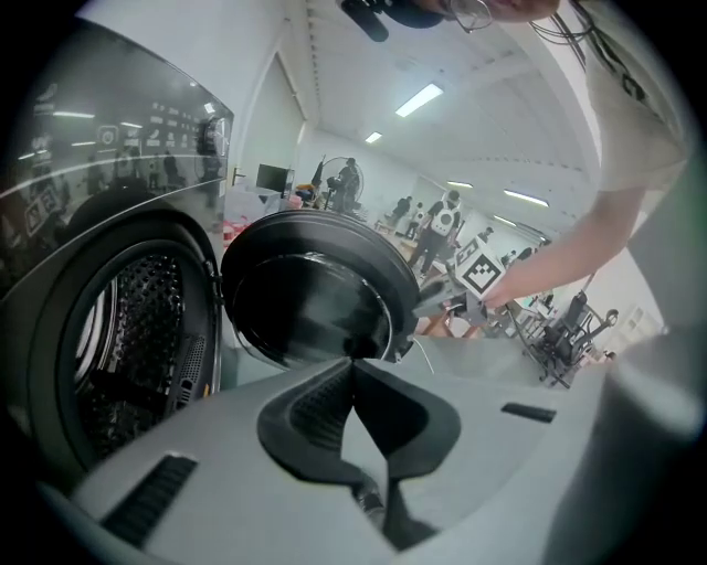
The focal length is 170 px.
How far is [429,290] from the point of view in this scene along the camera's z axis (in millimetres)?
316

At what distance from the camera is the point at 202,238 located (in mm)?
255

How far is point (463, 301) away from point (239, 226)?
4.941 ft

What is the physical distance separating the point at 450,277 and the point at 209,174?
487 millimetres

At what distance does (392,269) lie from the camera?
307 millimetres

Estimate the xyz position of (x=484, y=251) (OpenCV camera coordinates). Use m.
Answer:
(0.213, -0.042, 0.219)

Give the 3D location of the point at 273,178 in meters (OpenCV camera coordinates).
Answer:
(-1.023, -1.347, 1.933)

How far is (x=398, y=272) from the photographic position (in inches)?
12.12

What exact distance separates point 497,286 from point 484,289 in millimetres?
34

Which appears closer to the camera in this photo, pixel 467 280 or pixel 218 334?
pixel 467 280

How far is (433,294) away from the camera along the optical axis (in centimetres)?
29.8

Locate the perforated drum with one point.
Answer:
(123, 343)

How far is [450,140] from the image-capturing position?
2.722 m

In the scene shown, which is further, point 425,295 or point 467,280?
point 425,295

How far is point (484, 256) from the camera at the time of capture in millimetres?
218

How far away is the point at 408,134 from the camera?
3273mm

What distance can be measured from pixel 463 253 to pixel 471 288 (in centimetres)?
6.6
